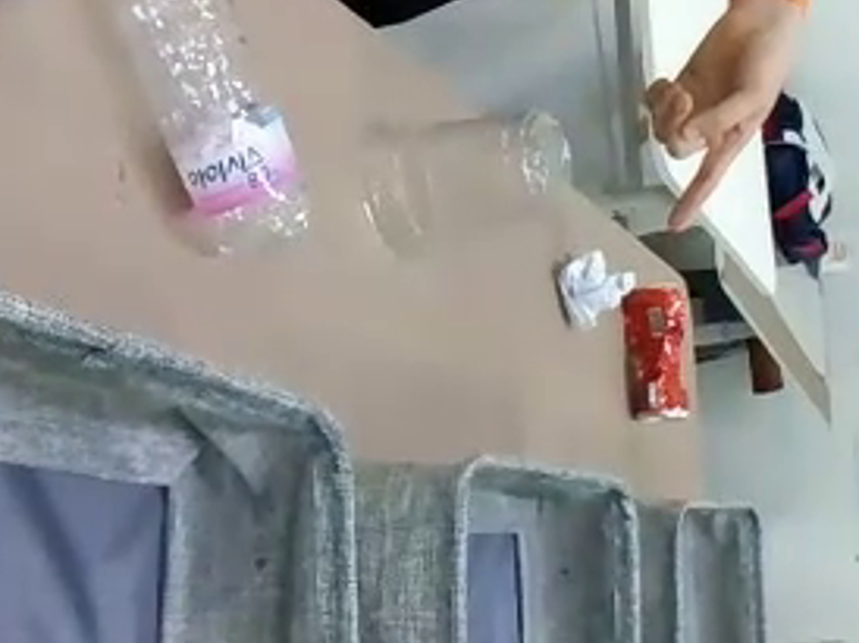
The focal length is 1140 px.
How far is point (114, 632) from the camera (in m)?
0.436
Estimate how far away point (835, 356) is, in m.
3.732
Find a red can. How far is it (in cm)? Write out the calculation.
Pixel: (656, 308)
Edge pixels: (654, 286), (658, 418)
Size in the image = √((658 - 654)² + (418 - 286)²) = 132 px
Actual size ≈ 12.4 cm
Depth = focal length × actual size / size in the image = 1140 × 12.4 / 132 = 107.1 cm
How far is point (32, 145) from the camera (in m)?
0.429
